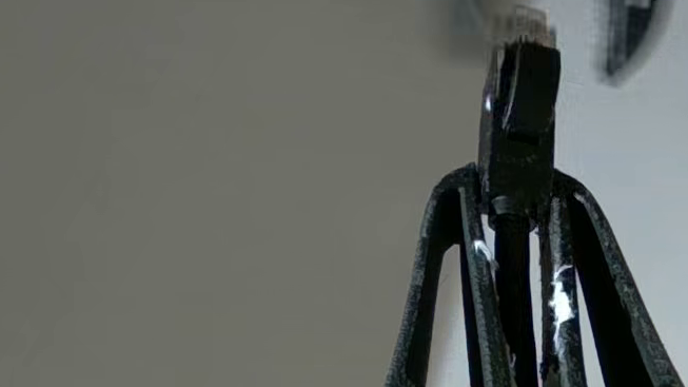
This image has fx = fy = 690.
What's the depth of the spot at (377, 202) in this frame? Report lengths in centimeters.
Approximately 51.0 centimeters.
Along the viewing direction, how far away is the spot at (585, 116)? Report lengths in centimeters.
It's 51.9 centimeters away.
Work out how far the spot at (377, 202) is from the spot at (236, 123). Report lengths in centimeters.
Best guess: 12.5 centimeters.
